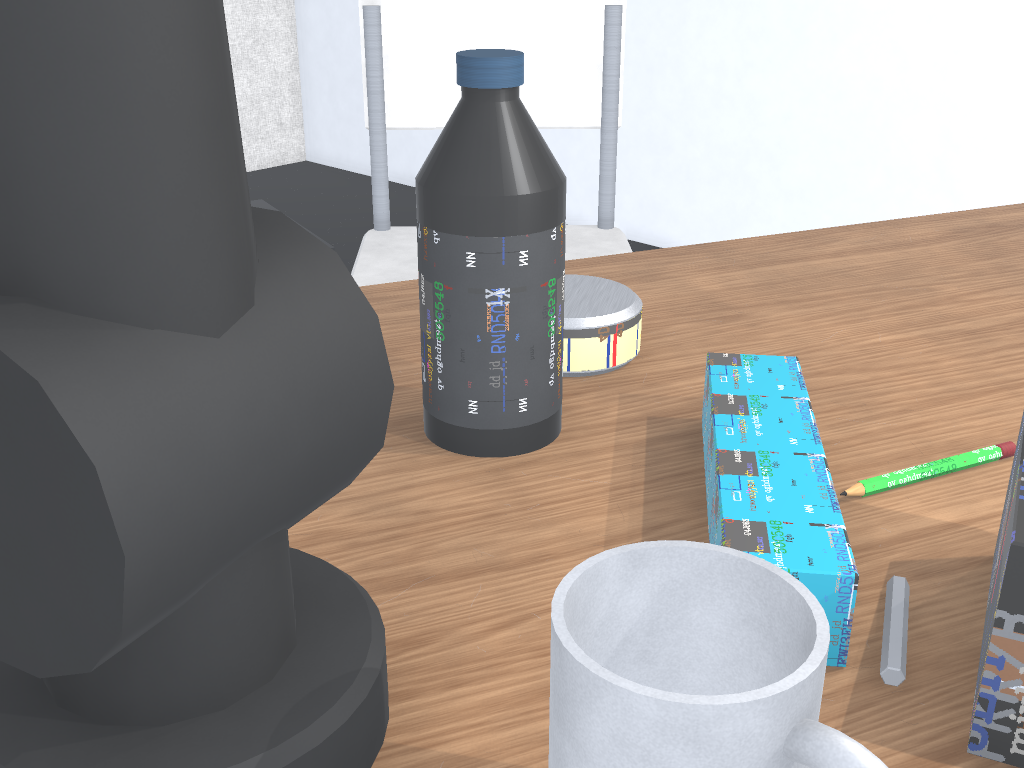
Between the spot at (292, 355) and the bottle @ (491, 269), the one more in the foreground is the spot at (292, 355).
As the crow flies, the spot at (860, 185) to the pencil @ (931, 470) is 2521 millimeters.
In this photo, of the box @ (776, 482) and the pencil @ (931, 470), the one closer to the camera is the box.
The spot at (860, 185) appears at a camera distance of 2865 millimeters.
Along the camera's viewing axis, the spot at (581, 132) is 3450 millimeters out.
